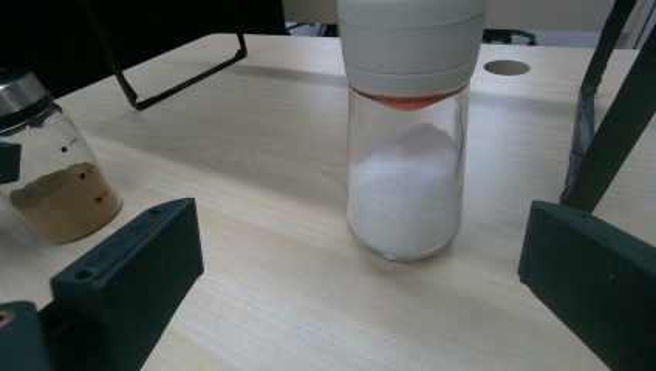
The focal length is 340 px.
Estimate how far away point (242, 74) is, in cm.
48.2
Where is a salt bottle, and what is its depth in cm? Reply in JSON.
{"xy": [410, 39], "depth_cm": 13.3}
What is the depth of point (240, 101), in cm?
41.0
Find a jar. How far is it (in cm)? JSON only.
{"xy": [62, 197], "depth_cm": 23.7}
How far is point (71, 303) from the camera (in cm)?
5.5
